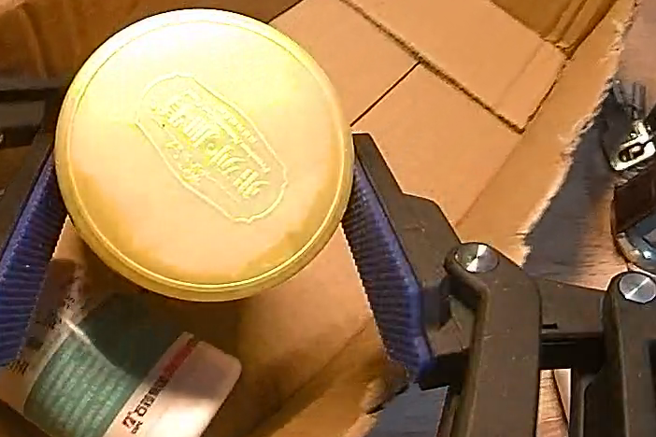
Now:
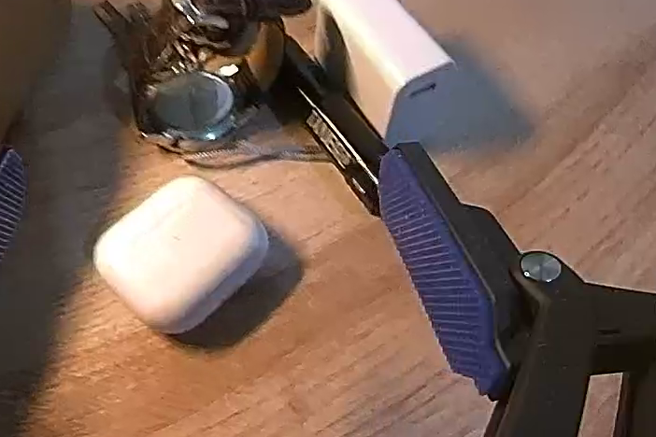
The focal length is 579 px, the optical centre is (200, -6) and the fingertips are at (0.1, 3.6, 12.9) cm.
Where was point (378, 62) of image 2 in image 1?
out of view
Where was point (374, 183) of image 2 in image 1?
out of view
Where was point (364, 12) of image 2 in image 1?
out of view
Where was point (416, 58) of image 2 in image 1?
out of view
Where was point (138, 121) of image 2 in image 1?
[620, 219]
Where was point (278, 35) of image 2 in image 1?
out of view
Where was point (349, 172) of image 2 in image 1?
out of view
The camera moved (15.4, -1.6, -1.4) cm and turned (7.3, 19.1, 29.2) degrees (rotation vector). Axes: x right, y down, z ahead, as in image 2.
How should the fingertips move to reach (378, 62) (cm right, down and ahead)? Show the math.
Same point in image 1: out of view, so can't triangulate
Estimated depth ≈ 19.6 cm
Right of the camera ≈ 6.3 cm
Down from the camera ≈ 2.4 cm
Offset = (right, down, depth) - fingertips = (6.3, 2.4, 19.6) - (0.1, 3.6, 12.9) = (6.2, -1.2, 6.7) cm
Would the fingertips close on that exact spot? no
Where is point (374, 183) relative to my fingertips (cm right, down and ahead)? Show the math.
Same point in image 1: out of view, so can't triangulate
Estimated depth ≈ 19.0 cm
Right of the camera ≈ 6.1 cm
Down from the camera ≈ 6.7 cm
Offset = (right, down, depth) - fingertips = (6.1, 6.7, 19.0) - (0.1, 3.6, 12.9) = (6.0, 3.1, 6.1) cm
Would the fingertips close on that exact spot? no
